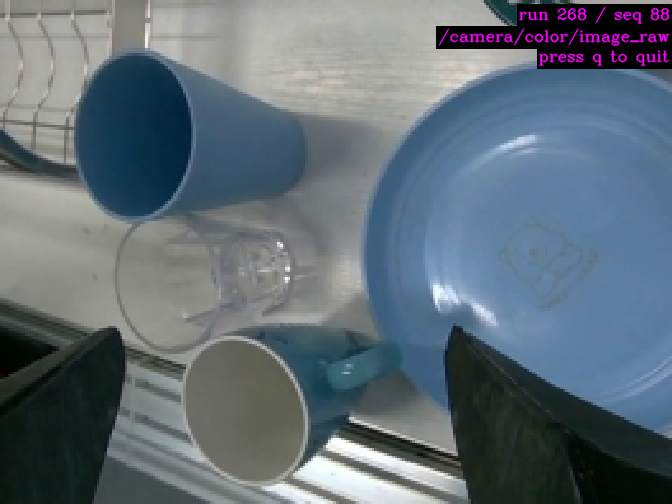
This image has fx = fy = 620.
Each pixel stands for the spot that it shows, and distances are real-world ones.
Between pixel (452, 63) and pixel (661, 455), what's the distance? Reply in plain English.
Approximately 0.317 m.
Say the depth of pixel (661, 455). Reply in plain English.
Depth: 0.077 m.
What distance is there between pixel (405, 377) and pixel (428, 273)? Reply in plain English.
About 0.069 m.
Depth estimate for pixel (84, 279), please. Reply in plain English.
Maybe 0.523 m.
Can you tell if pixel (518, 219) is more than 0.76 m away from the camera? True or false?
False
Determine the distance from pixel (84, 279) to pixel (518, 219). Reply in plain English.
It comes to 0.366 m.
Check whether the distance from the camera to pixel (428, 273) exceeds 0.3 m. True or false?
True
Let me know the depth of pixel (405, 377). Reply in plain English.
About 0.389 m from the camera.
